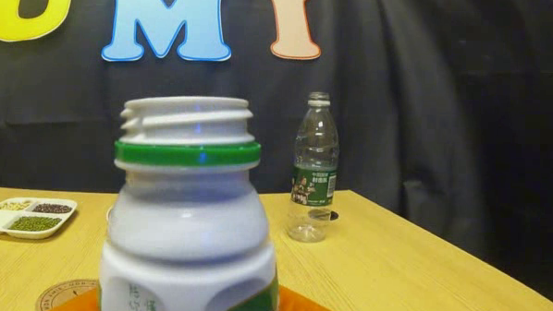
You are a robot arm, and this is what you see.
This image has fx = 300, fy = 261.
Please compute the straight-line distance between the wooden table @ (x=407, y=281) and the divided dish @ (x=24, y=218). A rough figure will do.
53 cm
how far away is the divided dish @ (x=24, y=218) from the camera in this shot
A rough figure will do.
33 cm
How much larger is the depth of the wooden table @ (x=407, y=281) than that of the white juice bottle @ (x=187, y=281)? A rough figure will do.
24 cm
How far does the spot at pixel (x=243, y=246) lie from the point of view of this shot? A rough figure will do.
7 cm
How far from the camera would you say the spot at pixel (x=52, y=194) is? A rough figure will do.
50 cm
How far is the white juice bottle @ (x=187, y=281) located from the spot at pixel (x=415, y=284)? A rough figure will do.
32 cm
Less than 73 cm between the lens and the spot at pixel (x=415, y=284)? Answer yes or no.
yes
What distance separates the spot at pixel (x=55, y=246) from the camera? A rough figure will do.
29 cm
